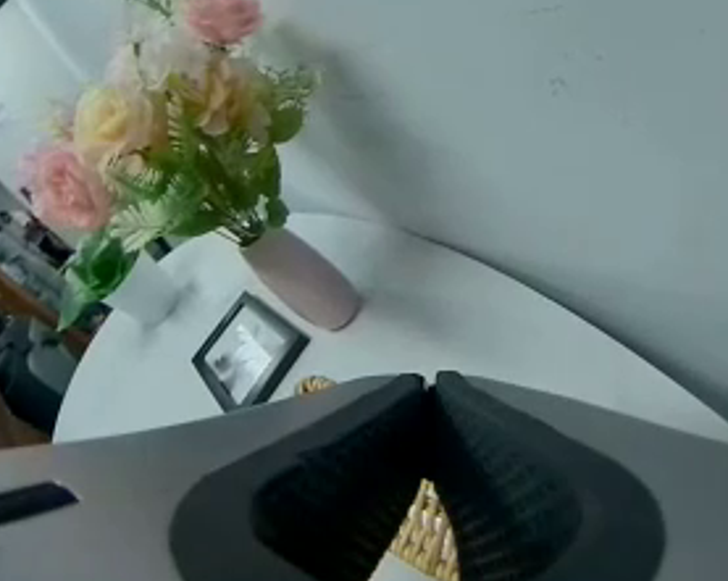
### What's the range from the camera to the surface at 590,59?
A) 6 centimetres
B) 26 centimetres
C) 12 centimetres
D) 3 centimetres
C)

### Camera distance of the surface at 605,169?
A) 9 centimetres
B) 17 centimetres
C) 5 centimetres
B)

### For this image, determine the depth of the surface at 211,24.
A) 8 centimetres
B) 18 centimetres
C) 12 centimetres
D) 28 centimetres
B)

